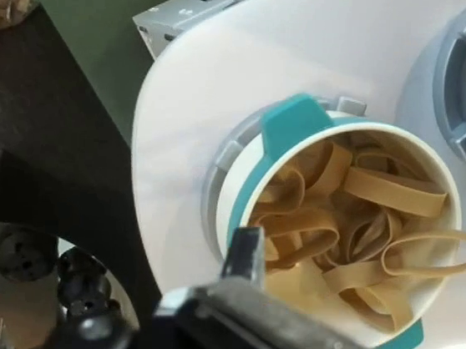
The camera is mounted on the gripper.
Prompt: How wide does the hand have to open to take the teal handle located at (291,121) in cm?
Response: Maybe 2.0 cm.

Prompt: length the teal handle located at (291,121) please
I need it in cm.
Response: I'd put the teal handle located at (291,121) at 3.1 cm.

